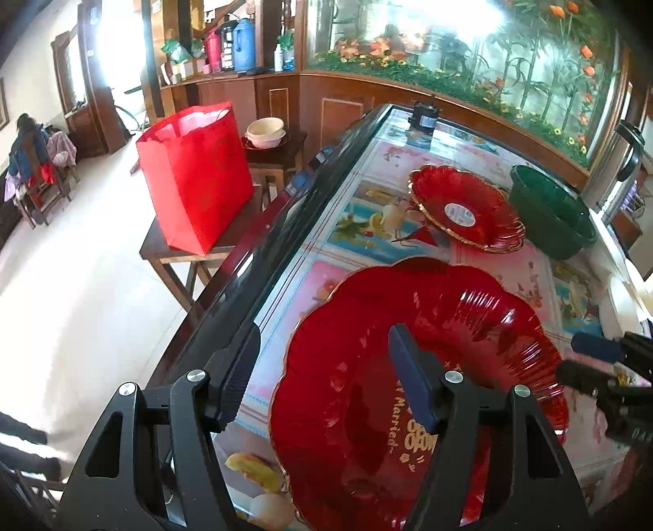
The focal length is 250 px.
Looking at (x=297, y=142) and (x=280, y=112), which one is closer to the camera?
(x=297, y=142)

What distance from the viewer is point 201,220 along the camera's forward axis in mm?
490

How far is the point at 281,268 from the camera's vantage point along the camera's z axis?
0.213 m

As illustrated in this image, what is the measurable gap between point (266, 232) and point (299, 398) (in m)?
0.160

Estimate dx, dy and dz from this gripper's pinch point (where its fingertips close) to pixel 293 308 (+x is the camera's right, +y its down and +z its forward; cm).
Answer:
(-2.3, -0.3, 6.0)

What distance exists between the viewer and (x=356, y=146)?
36.5cm

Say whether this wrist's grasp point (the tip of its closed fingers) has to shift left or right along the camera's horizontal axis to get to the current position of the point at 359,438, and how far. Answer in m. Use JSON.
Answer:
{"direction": "right", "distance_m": 0.022}

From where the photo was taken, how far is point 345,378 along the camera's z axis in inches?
5.69

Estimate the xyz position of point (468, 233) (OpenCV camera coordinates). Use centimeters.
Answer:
(16.8, -4.0, 25.5)

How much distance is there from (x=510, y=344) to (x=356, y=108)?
4.335 feet

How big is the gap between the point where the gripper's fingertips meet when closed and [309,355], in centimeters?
1.5

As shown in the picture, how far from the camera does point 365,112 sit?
112.5cm

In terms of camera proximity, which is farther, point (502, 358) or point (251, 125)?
point (251, 125)

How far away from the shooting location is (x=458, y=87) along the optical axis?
87.7cm

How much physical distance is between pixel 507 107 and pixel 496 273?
4.101 feet

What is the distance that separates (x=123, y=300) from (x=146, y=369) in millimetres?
416

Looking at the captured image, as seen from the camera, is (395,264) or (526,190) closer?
(395,264)

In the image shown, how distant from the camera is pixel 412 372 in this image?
8.4 centimetres

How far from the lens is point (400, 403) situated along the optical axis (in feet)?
0.471

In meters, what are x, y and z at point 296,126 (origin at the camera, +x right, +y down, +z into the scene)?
(-0.155, -0.818, 1.304)

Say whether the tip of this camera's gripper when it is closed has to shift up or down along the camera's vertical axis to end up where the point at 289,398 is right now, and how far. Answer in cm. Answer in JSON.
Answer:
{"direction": "down", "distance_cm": 3.0}

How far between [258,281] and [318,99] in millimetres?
1313

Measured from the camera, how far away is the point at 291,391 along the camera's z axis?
11.5cm

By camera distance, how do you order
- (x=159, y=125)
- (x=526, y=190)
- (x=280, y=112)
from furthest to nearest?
(x=280, y=112) > (x=159, y=125) > (x=526, y=190)

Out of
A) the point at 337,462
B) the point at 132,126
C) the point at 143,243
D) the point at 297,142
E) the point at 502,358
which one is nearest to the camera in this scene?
the point at 337,462

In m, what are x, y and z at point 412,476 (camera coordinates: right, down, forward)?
(0.056, 0.130, 0.110)

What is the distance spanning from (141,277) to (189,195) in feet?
3.057
